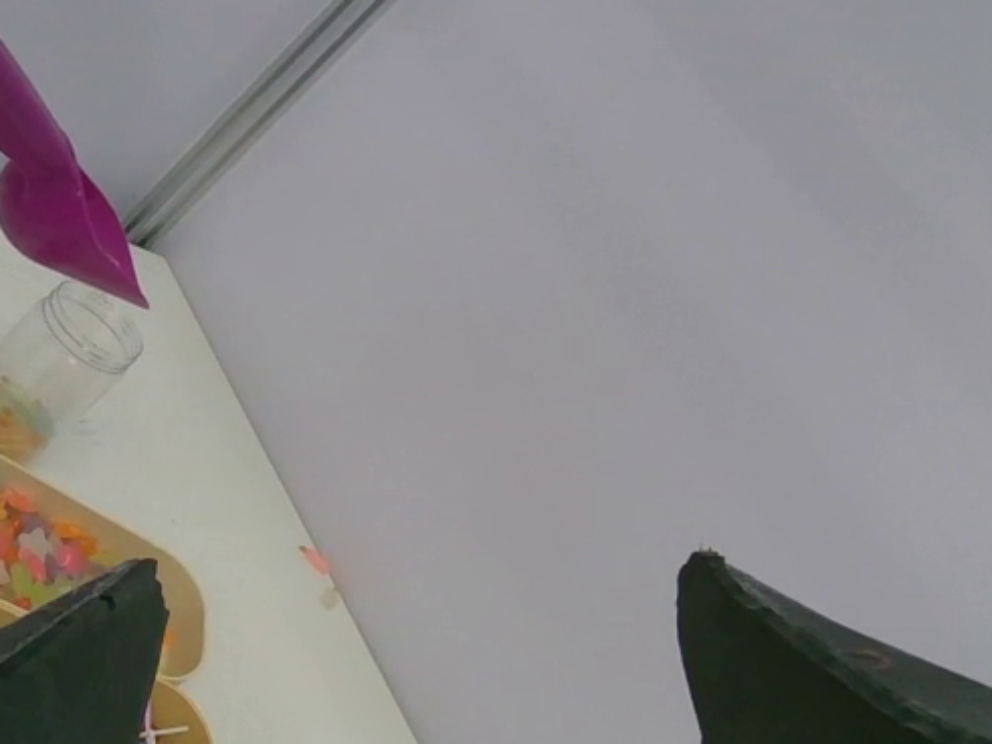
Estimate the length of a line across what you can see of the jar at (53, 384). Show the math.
Actual size ≈ 6.2 cm
Edges: (5, 339), (83, 412)
Size in pixels = √((83 - 5)² + (412 - 339)²) = 107 px
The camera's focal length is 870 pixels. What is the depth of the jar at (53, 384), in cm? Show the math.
Distance = focal length · actual size / size in pixels = 870 · 6.2 / 107 = 50.4 cm
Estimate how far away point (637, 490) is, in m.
0.692
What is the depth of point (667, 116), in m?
0.709
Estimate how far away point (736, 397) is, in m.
0.663
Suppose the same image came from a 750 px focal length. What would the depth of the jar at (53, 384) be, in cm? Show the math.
Distance = focal length · actual size / size in pixels = 750 · 6.2 / 107 = 43.5 cm
